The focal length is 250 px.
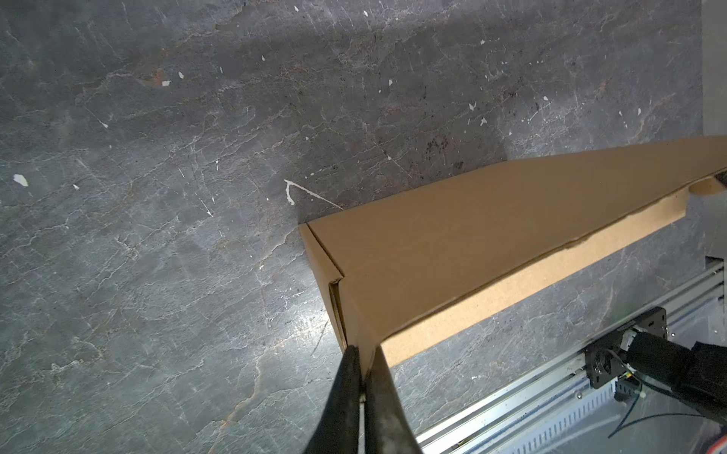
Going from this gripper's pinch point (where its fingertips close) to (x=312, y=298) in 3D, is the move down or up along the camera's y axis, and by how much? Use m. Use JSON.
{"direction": "down", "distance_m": 0.032}

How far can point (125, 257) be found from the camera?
223 millimetres

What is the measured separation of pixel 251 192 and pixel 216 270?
7.8 cm

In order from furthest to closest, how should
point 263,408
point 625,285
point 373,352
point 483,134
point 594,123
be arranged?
point 625,285, point 594,123, point 483,134, point 263,408, point 373,352

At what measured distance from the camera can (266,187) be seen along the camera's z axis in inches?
9.92

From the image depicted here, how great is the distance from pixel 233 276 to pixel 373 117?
21.2 cm

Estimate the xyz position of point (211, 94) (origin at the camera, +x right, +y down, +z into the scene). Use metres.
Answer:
(-0.138, -0.105, 0.231)

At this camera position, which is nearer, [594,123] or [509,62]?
[509,62]

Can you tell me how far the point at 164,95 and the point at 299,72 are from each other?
11.9cm

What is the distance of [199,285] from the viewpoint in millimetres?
242

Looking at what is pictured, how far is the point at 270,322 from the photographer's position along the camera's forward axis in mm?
265

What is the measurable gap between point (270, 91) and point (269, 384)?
28.2 cm

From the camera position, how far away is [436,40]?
294mm

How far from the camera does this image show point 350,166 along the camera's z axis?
0.275 metres

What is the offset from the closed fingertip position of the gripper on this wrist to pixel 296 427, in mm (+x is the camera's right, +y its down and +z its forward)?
(-74, 169, 188)

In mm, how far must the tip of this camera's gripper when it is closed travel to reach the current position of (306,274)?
186

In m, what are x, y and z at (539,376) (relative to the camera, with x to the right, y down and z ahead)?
(0.273, 0.231, 0.394)

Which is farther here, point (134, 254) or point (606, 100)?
point (606, 100)

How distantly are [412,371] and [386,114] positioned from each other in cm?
29.6

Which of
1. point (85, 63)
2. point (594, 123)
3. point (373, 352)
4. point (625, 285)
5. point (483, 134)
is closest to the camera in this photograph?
point (373, 352)

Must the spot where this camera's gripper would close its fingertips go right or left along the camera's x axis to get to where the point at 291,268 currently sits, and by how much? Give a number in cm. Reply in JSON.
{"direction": "left", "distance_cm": 7.5}

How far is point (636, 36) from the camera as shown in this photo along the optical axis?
39.9 cm

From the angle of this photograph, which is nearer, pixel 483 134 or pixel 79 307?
pixel 79 307

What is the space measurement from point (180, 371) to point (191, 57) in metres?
0.273

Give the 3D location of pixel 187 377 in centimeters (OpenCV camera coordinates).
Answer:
(-17.0, 14.5, 24.6)

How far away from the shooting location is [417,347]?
0.302 feet

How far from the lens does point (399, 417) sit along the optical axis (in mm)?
64
